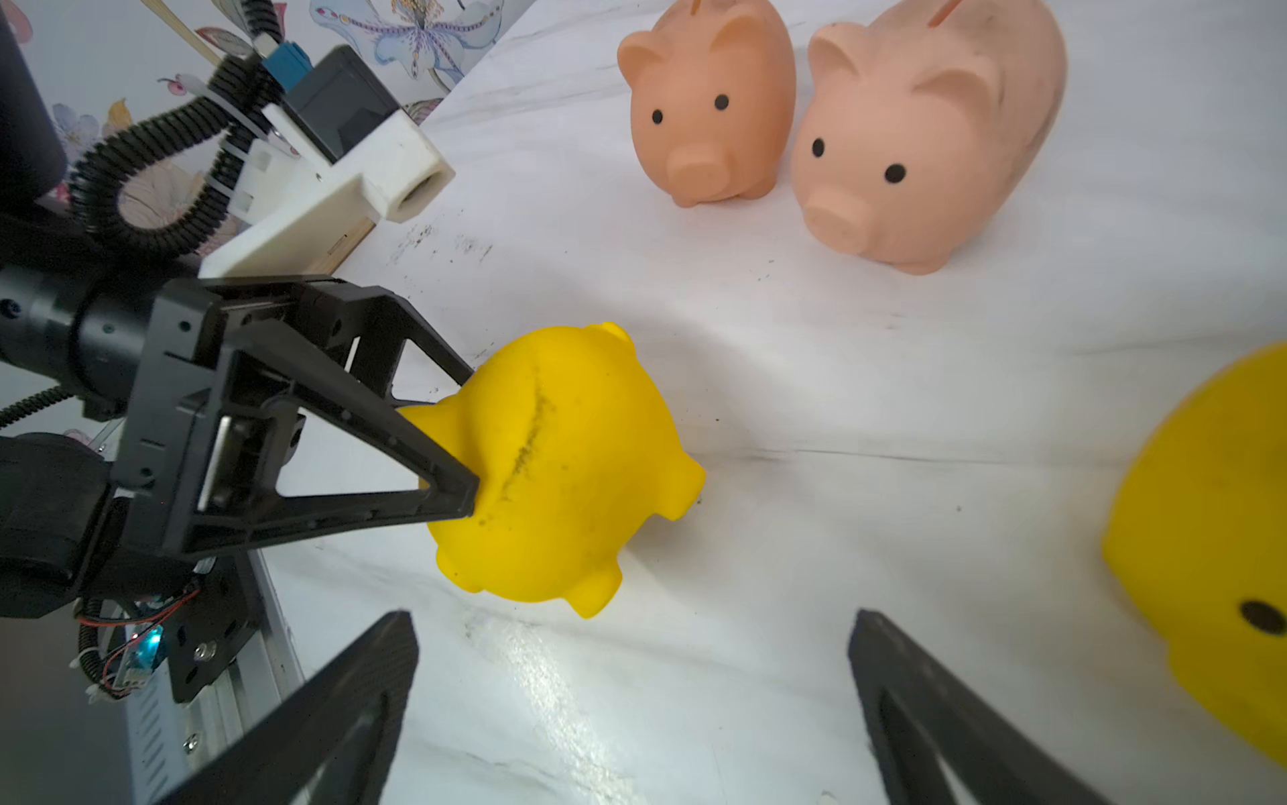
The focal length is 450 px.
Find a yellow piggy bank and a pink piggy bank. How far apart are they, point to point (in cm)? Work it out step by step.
Yellow piggy bank: pixel (556, 423), depth ≈ 16.2 cm
Pink piggy bank: pixel (932, 113), depth ≈ 17.2 cm
Difference in the image plane ≈ 18.0 cm
Depth difference = 17.2 - 16.2 = 1.0 cm
Total distance = √(difference in the image plane² + depth difference²) = √(18.0² + 1.0²) = 18.0 cm
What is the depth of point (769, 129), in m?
0.256
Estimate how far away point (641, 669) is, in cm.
21.4
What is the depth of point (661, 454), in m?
0.184
